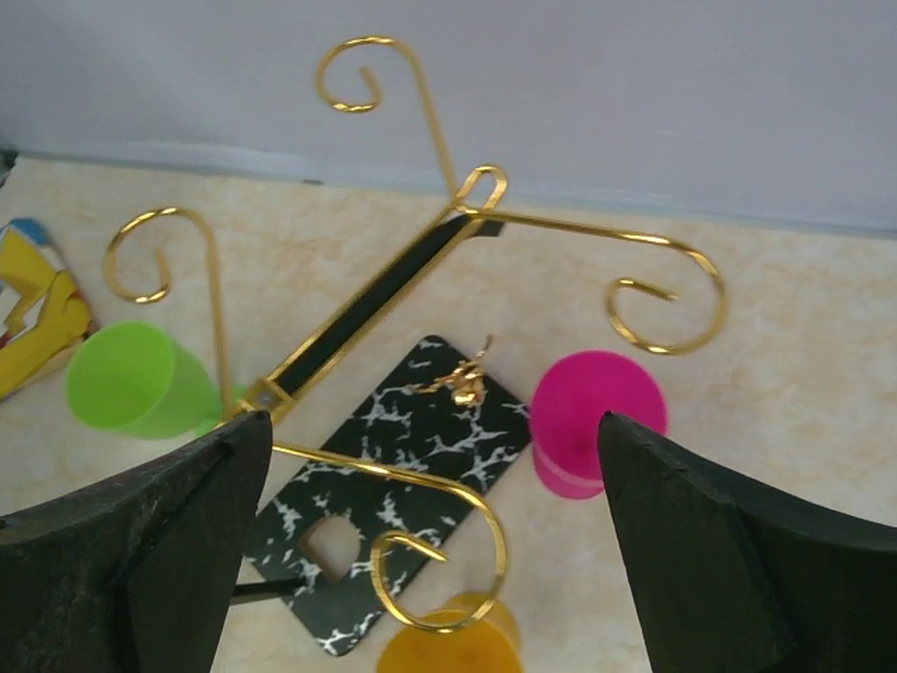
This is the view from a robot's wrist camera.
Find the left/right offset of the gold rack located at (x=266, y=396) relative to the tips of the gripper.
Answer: Just about 7.6cm left.
